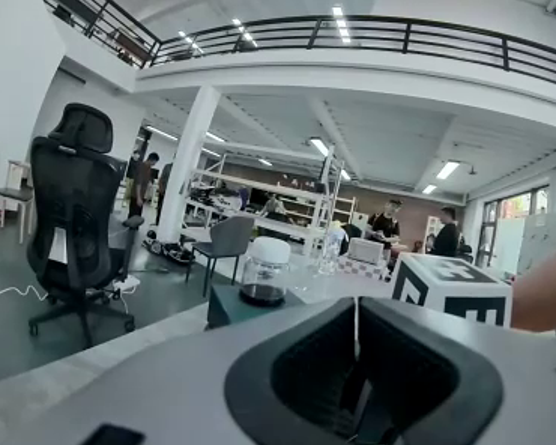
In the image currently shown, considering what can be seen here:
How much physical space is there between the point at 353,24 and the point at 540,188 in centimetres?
457.1

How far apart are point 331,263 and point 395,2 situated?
3.843 metres

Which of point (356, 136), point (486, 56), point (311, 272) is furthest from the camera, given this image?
point (356, 136)

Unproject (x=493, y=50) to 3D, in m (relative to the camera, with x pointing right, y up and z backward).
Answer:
(2.464, 2.111, -1.426)

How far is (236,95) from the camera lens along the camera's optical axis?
13.096 feet

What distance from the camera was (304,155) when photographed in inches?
98.81

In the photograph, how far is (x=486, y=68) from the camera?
1.309 meters

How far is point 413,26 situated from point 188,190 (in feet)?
12.645

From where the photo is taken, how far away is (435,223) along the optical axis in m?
5.316

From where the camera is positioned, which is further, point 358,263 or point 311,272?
point 358,263

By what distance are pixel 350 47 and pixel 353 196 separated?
15.292 feet

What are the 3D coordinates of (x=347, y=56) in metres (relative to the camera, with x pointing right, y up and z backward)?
(0.654, 1.824, -2.017)

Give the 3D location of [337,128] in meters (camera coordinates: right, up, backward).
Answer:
(1.043, 1.766, -3.934)

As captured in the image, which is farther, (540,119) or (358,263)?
(358,263)

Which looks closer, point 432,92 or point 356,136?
point 432,92

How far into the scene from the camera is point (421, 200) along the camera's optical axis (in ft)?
18.019

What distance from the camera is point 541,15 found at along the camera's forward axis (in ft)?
3.121

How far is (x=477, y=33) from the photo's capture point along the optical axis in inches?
57.35

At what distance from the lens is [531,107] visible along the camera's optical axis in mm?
1147

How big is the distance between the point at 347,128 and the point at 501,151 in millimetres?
2806

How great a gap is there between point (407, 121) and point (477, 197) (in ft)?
12.038

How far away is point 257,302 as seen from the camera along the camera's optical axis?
373mm

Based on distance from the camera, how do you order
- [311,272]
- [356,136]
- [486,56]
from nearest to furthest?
[311,272] → [486,56] → [356,136]
